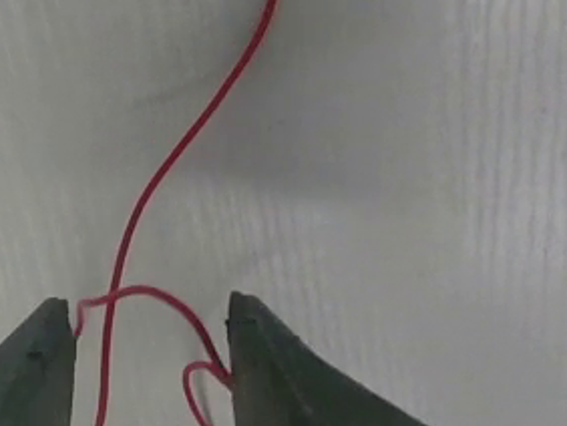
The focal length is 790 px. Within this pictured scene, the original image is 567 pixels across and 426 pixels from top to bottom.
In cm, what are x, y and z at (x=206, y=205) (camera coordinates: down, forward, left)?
(-0.2, 19.1, 1.9)

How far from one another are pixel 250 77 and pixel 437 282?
0.216 ft

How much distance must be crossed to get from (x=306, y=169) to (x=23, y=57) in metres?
0.072

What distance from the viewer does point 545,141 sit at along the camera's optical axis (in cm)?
17.9

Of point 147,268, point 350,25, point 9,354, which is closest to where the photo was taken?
point 9,354

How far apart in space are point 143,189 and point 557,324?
4.04 inches

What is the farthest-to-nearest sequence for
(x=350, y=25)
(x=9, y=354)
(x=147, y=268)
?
(x=147, y=268) → (x=350, y=25) → (x=9, y=354)

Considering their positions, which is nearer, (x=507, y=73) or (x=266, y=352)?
(x=266, y=352)

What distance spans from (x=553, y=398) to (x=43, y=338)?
0.137m

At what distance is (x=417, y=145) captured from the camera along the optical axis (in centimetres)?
18.1

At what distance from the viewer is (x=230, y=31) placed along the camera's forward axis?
6.86 inches

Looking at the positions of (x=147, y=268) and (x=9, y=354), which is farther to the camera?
(x=147, y=268)

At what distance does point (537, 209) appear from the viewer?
18.5 cm

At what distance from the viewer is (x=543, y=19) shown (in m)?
0.169

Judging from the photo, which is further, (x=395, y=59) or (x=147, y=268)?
(x=147, y=268)

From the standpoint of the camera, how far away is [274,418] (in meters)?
0.095

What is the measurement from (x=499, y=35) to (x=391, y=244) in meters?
0.052

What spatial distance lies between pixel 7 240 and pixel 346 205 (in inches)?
3.47

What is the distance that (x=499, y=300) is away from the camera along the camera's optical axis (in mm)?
194

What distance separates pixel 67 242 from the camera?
0.198 meters

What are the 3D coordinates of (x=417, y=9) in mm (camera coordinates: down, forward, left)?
(-43, 170, -27)

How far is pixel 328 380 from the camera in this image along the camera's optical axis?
0.100 meters

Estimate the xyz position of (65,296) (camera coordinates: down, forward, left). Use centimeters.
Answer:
(2.2, 20.4, 5.8)
